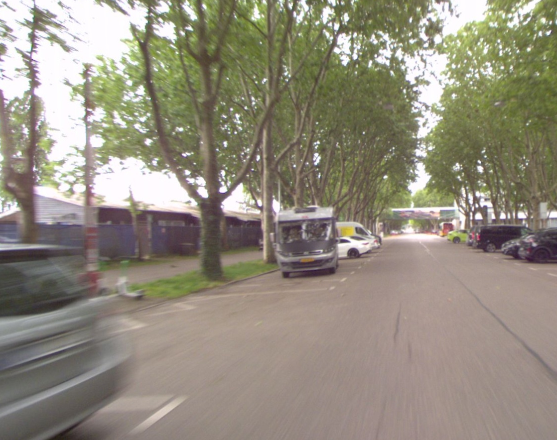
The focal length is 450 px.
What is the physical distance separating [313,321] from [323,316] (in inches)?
19.2

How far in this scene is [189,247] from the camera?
3239 centimetres

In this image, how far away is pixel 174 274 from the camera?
2105 centimetres

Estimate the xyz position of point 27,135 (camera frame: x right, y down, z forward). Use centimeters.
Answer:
(-881, -311, 2051)

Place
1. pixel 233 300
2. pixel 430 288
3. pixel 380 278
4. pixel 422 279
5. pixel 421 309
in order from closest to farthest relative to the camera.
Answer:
pixel 421 309 < pixel 430 288 < pixel 233 300 < pixel 422 279 < pixel 380 278

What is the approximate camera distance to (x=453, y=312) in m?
8.49

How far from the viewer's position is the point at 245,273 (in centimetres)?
2098

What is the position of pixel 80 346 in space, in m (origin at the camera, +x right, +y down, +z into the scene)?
(-1.33, 0.92, 3.78)

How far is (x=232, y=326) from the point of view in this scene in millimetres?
9345

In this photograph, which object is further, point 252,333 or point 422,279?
point 422,279

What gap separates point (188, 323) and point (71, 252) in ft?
50.9

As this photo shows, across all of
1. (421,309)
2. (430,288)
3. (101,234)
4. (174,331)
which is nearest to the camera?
(421,309)

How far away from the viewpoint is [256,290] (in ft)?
51.1

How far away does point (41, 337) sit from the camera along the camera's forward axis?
345 cm

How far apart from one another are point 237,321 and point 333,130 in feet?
85.1

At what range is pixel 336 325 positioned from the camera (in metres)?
8.36

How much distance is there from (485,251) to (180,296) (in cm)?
2245

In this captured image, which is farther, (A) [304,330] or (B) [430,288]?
(B) [430,288]

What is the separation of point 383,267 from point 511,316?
1264cm

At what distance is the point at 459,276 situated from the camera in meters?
14.5

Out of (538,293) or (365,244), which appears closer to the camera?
(538,293)

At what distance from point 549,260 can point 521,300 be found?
10776 millimetres

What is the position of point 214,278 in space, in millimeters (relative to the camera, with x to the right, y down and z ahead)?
(-2048, 2203, 18155)
